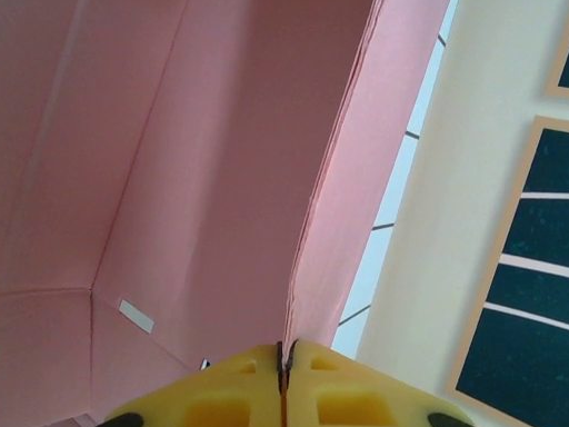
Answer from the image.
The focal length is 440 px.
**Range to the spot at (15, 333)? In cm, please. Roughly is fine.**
19 cm

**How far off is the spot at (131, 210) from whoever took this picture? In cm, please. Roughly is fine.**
21 cm

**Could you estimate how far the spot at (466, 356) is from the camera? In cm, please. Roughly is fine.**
51 cm

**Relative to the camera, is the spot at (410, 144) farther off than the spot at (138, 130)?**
yes

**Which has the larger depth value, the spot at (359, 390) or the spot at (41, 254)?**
the spot at (41, 254)

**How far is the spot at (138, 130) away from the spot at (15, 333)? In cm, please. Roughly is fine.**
11 cm

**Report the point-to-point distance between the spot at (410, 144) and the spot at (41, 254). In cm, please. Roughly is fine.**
38 cm

